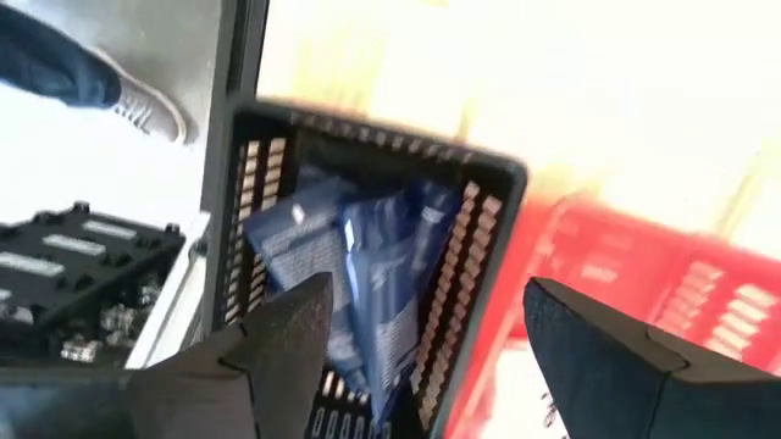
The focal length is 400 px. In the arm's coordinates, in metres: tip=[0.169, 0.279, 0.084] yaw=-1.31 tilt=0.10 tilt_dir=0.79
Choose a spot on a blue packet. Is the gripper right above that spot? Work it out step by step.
Blue packet: at (378, 220)
Spot straight below the gripper: (422, 222)
Gap right in the image ~ -0.018 m
Gap up in the image ~ 0.004 m
Image right, in the arm's axes = (cos(yaw), sin(yaw)) = (cos(-1.31), sin(-1.31)) = (0.258, -0.966)
Image up, in the arm's axes = (-sin(yaw), cos(yaw)) = (0.966, 0.258)
Move = gap right * image right + gap up * image up = -0.018 * (0.258, -0.966) + 0.004 * (0.966, 0.258) = (-0.001, 0.018) m
Target = tip + move = (0.169, 0.279) + (-0.001, 0.018) = (0.168, 0.297) m
Distance to move = sqrt((-0.001)**2 + 0.018**2) = 0.018 m
Lined up (within 0.02 m)? 0.018 < 0.02, so yes
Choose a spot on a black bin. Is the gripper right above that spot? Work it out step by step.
Black bin: at (277, 134)
Spot straight below the gripper: (422, 222)
Gap right in the image ~ -0.063 m
Gap up in the image ~ 0.036 m
Image right, in the arm's axes = (cos(yaw), sin(yaw)) = (cos(-1.31), sin(-1.31)) = (0.258, -0.966)
Image up, in the arm's axes = (-sin(yaw), cos(yaw)) = (0.966, 0.258)
Move = gap right * image right + gap up * image up = -0.063 * (0.258, -0.966) + 0.036 * (0.966, 0.258) = (0.019, 0.070) m
Target = tip + move = (0.169, 0.279) + (0.019, 0.070) = (0.188, 0.349) m
Distance to move = sqrt(0.019**2 + 0.070**2) = 0.073 m
Lined up (within 0.02 m)? 0.073 >= 0.02, so no
